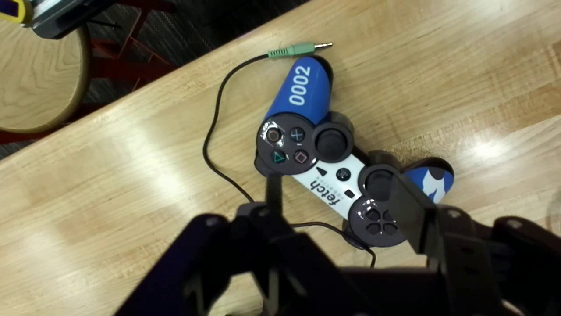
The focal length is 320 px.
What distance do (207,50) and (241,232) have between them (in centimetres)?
117.7

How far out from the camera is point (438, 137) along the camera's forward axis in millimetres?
259

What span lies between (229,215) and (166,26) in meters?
1.098

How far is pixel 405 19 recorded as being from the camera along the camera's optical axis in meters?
0.241

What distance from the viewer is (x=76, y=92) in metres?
0.609

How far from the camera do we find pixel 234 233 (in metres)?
0.117

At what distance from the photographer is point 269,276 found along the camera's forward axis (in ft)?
0.343

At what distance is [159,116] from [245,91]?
3.18 inches

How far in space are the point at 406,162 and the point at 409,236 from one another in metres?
0.131

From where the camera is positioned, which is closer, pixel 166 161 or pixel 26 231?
pixel 166 161

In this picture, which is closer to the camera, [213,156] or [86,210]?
[213,156]

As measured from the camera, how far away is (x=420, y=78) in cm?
25.0

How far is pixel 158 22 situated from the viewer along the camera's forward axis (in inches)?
46.47

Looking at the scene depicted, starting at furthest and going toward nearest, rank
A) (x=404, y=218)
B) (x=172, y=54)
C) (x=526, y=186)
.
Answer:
1. (x=172, y=54)
2. (x=526, y=186)
3. (x=404, y=218)

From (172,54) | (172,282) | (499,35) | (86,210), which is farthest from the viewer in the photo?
(172,54)

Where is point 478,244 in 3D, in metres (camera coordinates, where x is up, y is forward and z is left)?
(-0.026, 0.098, -0.060)

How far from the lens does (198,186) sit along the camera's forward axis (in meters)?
0.297

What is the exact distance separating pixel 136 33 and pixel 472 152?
3.734ft

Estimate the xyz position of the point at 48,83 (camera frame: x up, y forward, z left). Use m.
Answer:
(0.141, 0.606, 0.438)

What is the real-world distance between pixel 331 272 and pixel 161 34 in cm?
129.4

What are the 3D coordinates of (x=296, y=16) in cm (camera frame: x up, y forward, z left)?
(11.1, 25.0, -1.1)

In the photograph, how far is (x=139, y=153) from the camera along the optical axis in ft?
0.966

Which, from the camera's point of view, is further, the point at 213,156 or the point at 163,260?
the point at 213,156
